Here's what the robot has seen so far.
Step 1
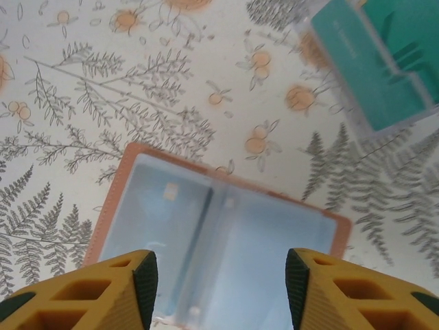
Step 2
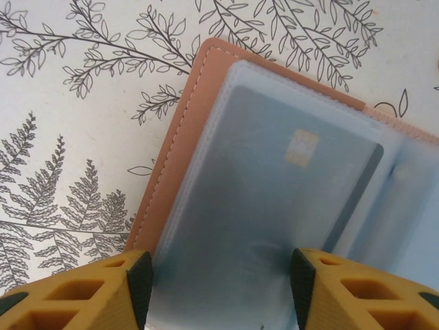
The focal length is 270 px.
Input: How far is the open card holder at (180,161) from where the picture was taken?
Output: 3.8 inches
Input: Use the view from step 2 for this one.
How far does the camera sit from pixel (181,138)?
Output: 3.8 inches
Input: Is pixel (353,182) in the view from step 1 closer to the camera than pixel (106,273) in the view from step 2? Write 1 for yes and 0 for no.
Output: 0
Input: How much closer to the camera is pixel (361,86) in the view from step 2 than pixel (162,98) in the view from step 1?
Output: 3.9 inches
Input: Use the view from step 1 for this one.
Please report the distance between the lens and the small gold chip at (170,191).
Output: 7.2 inches
